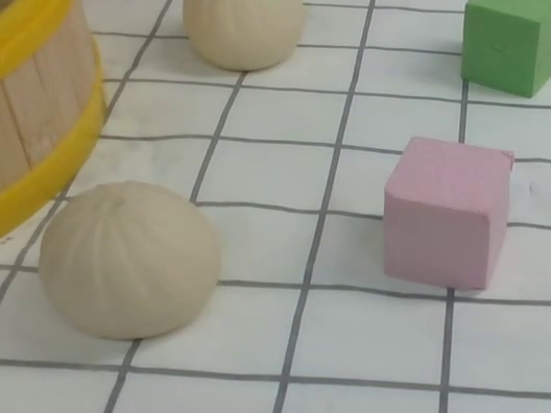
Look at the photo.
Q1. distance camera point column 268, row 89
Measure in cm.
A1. It's roughly 41.8 centimetres from the lens.

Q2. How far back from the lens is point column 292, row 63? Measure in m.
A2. Maybe 0.435 metres.

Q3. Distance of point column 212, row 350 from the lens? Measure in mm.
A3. Its depth is about 297 millimetres.

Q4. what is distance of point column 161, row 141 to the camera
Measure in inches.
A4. About 15.5 inches from the camera.

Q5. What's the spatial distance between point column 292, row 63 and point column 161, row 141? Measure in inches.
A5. roughly 3.1 inches

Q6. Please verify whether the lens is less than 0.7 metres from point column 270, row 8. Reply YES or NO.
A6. YES.

